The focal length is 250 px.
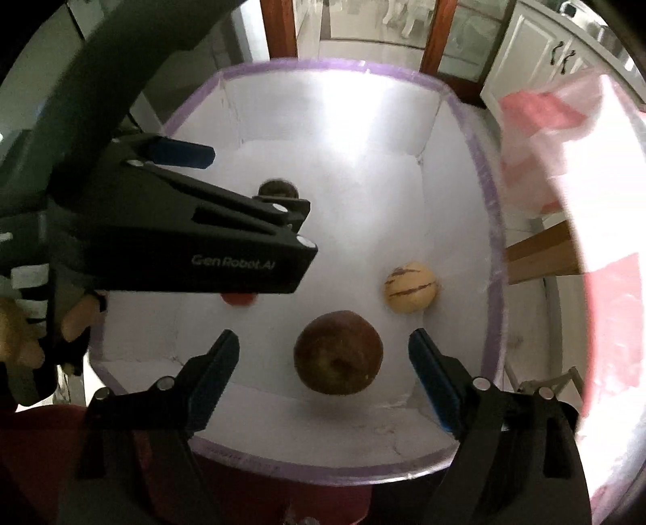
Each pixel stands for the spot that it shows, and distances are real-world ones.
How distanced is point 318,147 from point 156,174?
251mm

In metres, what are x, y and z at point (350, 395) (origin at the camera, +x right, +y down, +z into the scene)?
(0.022, 0.113, 0.197)

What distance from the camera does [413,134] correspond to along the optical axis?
24.2 cm

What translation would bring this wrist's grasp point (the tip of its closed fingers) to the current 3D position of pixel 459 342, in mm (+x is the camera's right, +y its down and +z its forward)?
(87, 13, 12)

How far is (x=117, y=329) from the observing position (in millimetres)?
136

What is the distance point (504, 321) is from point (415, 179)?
0.207 m

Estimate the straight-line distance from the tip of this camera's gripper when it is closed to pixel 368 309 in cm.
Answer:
9.7

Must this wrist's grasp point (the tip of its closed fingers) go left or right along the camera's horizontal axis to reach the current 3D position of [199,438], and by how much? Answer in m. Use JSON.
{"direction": "left", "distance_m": 0.070}

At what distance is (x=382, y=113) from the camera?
0.229 meters

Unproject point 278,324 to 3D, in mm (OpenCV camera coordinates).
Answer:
(-42, 51, 216)

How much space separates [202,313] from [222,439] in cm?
13.9

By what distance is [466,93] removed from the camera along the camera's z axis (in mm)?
939

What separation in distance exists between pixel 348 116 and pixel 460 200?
0.160 metres

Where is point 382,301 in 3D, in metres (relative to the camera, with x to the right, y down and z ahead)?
(0.053, 0.031, 0.220)

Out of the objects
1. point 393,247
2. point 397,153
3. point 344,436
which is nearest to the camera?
point 344,436

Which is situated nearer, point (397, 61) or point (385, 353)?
point (385, 353)

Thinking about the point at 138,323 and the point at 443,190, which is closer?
the point at 138,323

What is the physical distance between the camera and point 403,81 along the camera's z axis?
18.5 centimetres

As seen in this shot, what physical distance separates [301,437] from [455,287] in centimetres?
14.7

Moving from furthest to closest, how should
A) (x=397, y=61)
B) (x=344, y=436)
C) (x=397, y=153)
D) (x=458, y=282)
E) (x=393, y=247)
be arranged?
1. (x=397, y=61)
2. (x=397, y=153)
3. (x=393, y=247)
4. (x=458, y=282)
5. (x=344, y=436)

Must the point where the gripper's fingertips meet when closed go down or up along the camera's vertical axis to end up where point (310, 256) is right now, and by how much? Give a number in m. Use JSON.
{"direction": "up", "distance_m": 0.040}

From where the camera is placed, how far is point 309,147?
0.280 metres

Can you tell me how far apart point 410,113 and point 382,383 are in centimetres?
27.1

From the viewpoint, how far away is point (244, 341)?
211 millimetres

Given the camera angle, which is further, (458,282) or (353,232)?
(353,232)

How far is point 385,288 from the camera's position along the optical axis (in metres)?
0.202

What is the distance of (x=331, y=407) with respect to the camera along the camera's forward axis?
19.0 centimetres
